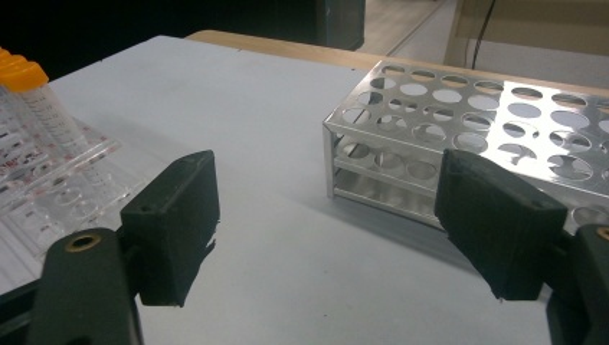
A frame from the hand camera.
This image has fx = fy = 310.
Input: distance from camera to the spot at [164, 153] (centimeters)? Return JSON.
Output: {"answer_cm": 31.4}
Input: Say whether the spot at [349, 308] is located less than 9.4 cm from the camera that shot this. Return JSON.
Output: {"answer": false}
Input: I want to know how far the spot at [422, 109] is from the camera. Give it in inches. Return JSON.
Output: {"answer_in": 8.0}
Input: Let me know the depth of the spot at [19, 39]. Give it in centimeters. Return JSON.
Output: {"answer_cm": 75.3}
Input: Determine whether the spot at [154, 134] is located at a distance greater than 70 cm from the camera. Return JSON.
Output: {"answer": false}
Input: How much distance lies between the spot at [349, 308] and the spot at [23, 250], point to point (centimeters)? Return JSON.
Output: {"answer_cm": 23.4}
